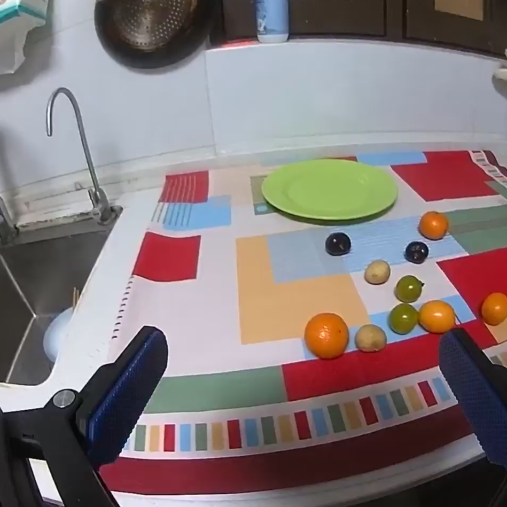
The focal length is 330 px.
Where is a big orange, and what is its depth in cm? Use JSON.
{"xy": [326, 332], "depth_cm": 26.4}
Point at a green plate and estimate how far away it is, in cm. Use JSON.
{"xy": [322, 190], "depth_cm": 54.1}
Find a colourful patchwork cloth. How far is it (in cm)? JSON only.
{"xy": [242, 412], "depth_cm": 23.3}
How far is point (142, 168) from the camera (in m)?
0.578
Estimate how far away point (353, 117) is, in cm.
61.9
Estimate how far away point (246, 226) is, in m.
0.463
